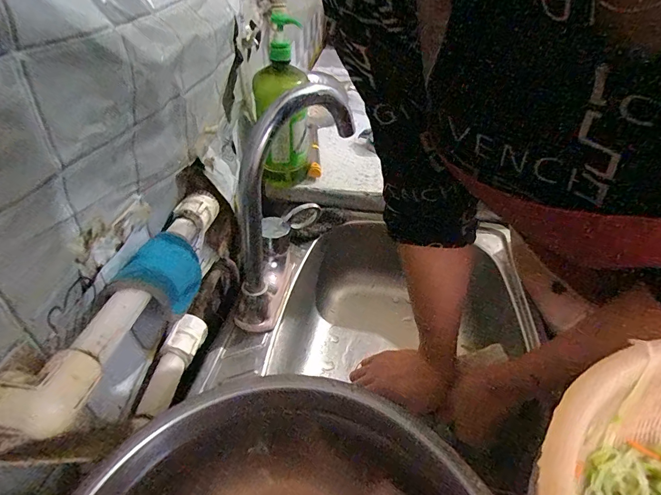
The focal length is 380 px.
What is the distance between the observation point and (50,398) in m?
0.210

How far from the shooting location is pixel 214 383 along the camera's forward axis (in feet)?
1.435

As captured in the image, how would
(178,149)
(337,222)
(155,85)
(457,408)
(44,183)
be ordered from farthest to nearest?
1. (337,222)
2. (457,408)
3. (178,149)
4. (155,85)
5. (44,183)

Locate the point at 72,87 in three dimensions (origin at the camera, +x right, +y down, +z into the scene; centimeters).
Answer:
(-16.3, -10.1, 23.2)

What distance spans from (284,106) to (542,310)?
1.456ft

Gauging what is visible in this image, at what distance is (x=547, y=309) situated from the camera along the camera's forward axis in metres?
0.538

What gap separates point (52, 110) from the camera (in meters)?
0.224

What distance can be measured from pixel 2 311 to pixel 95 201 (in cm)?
10.5

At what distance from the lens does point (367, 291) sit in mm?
756

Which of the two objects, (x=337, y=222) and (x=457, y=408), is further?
(x=337, y=222)

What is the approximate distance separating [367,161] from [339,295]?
293mm

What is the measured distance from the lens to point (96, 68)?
0.793ft

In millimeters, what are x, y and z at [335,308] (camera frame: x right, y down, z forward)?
(9, 118, 727)

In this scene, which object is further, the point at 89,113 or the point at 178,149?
the point at 178,149

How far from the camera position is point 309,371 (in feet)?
1.982

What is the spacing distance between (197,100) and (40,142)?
188mm

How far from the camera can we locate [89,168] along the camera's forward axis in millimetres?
270

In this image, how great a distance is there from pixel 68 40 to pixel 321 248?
0.513 metres

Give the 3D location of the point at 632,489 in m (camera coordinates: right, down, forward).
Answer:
(0.214, 0.173, 0.281)

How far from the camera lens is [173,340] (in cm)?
37.7

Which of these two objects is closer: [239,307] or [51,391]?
[51,391]

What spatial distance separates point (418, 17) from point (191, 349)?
35.1cm

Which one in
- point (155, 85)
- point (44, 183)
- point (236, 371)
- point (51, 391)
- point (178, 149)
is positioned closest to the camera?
point (51, 391)
